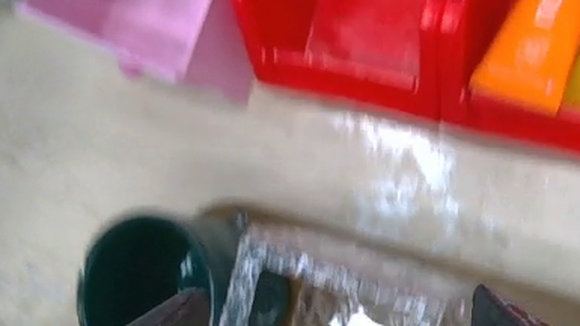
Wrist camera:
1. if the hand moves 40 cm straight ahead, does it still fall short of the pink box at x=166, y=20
Nope
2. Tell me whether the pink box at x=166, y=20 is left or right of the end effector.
left
